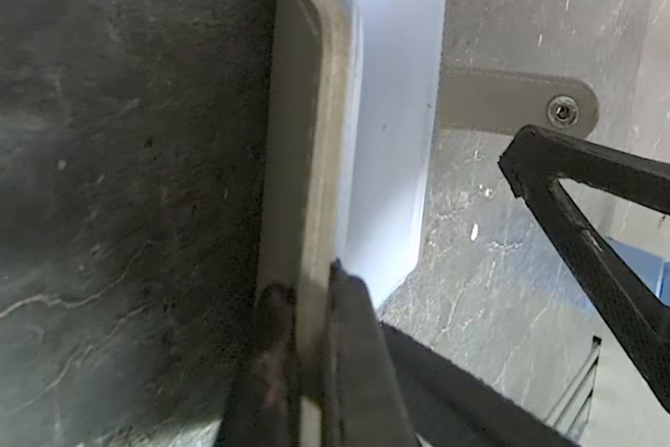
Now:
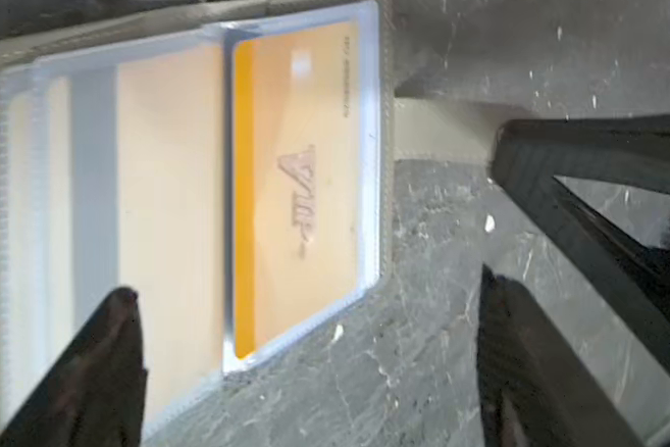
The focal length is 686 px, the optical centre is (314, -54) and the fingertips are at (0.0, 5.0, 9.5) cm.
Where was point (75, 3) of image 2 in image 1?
out of view
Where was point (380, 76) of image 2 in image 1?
[440, 54]
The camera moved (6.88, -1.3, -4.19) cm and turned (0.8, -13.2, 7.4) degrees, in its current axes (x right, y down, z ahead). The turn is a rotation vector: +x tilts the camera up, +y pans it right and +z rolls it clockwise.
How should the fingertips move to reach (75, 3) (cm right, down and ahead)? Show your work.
Same point in image 1: out of view, so can't triangulate
Depth ~ 17.1 cm
Right of the camera = (x - centre x) * depth / focal length = (75 - 314) * 17.1 / 686 = -6.0 cm
Down from the camera = (y - centre y) * depth / focal length = (3 - (-54)) * 17.1 / 686 = 1.4 cm
From the fingertips = (right, down, depth) - fingertips = (-6.0, 1.4, 17.1) - (0.0, 5.0, 9.5) = (-6.0, -3.6, 7.6) cm
Between the fingers? no
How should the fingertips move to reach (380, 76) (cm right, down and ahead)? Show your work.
Same point in image 1: (440, 54)
Lens distortion: small
Corrected for the turn = (440, 54) rotated by (-0.8, 13.2, -7.4) degrees = (629, 43)
Disparity in x = 629 - 380 = 249 px
Pixels from centre = 629 - 314 = 315 px
Depth = (focal length * move right - pixels from centre * move ahead) / disparity = (686 * 6.88 - 315 * (-4.19)) / 249 = (4719.68 - (-1319.85)) / 249 = 6039.53 / 249 = 24.3 cm
Right of the camera ~ 2.3 cm
Down from the camera ~ 4.3 cm
From the fingertips = (right, down, depth) - fingertips = (2.3, 4.3, 24.3) - (0.0, 5.0, 9.5) = (2.3, -0.7, 14.8) cm
Between the fingers? no
